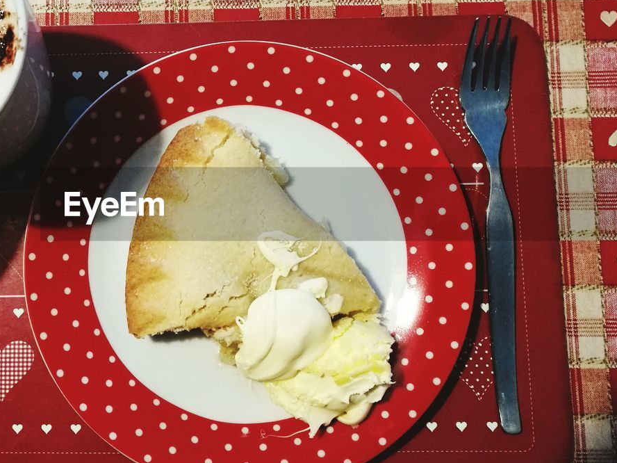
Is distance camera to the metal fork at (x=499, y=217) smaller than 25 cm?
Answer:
No
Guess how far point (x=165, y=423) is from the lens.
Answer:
39.9 cm
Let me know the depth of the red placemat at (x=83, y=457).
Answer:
41.8 cm
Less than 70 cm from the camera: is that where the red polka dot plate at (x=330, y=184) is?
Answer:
Yes
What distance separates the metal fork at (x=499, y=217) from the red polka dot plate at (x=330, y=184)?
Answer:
7.6 cm
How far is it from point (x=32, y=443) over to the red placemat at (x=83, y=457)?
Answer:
2.4 cm
